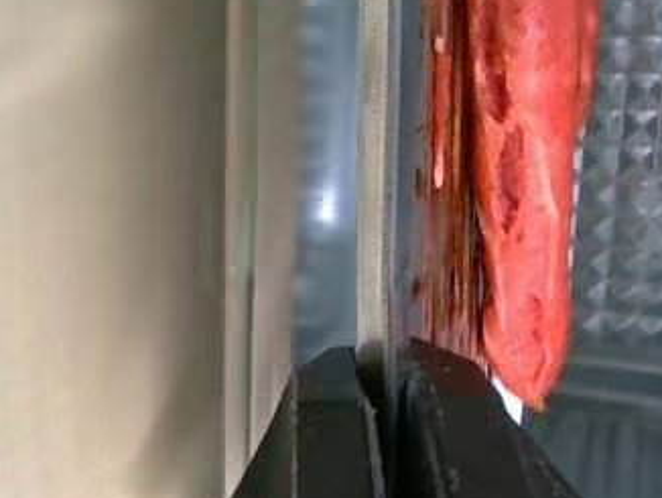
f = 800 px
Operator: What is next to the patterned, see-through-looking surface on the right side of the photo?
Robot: A bright red object is next to the patterned surface.
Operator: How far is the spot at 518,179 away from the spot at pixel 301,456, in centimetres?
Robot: approximately 6.3 cm
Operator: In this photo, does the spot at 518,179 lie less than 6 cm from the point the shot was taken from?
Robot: no
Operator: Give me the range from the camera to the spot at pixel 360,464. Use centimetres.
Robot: approximately 6.9 cm
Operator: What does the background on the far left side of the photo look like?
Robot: It is a plain, smooth beige surface with some soft shadows.
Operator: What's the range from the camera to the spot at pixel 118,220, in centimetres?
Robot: approximately 18.8 cm
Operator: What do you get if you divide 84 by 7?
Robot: Dividing 84 by 7 gives 12.
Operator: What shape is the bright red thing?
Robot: Long, with a tapered end
